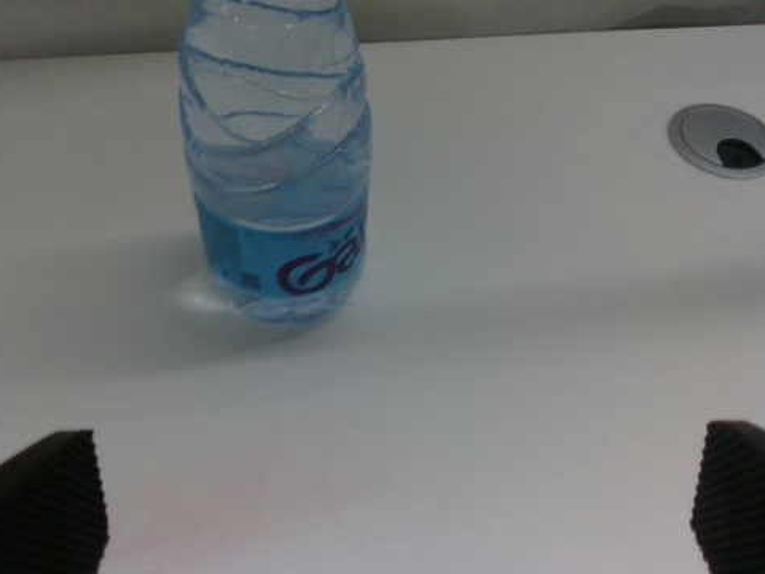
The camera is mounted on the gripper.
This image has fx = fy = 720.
Prompt: Looking at this shot, is the blue label on the right side of the fingertips? (Y/N)
Response: N.

Prompt: Looking at this image, would you say the bottle sits within 5.9 cm of the gripper's fingertips in a direct line? (Y/N)
Response: N.

